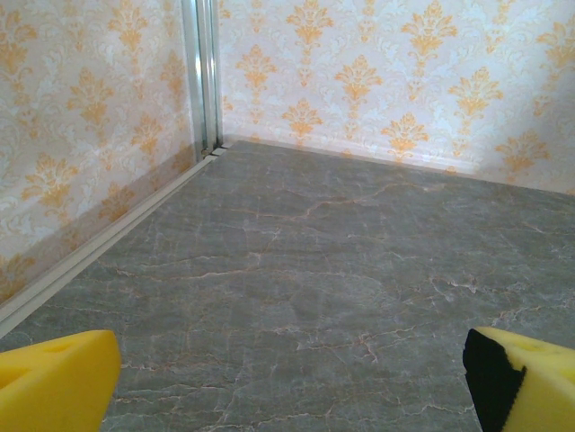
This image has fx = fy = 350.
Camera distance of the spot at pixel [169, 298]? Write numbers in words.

two hundred fifty-eight millimetres

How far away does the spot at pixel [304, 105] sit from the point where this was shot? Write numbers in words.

four hundred ninety-seven millimetres

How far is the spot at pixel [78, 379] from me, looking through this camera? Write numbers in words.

eighty millimetres

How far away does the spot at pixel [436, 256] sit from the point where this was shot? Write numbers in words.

three hundred twelve millimetres

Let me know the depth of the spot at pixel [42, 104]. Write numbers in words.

three hundred six millimetres

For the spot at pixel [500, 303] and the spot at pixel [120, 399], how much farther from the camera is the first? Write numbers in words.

seventy-two millimetres

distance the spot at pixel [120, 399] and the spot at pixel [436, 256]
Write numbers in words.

two hundred sixty-three millimetres

